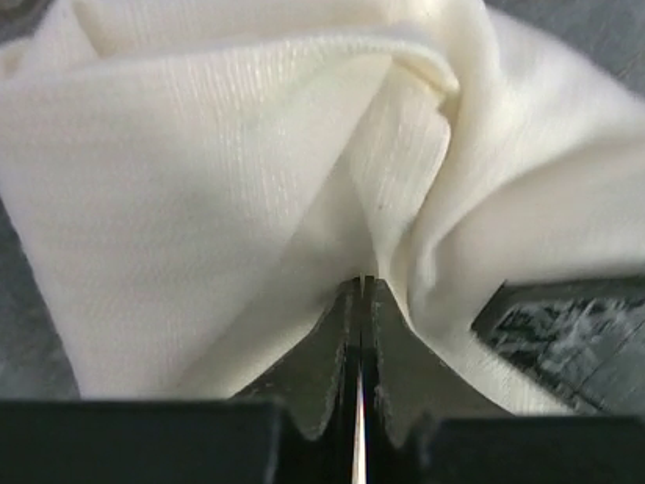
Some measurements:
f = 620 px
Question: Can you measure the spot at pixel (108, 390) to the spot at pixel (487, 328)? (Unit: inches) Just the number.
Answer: 3.0

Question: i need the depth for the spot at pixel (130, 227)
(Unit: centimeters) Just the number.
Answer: 11.1

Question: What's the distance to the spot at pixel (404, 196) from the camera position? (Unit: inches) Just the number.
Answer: 5.0

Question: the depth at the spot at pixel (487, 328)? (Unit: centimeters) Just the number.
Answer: 11.5

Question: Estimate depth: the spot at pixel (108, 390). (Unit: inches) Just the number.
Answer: 5.0

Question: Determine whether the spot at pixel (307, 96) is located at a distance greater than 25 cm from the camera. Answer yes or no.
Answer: No.

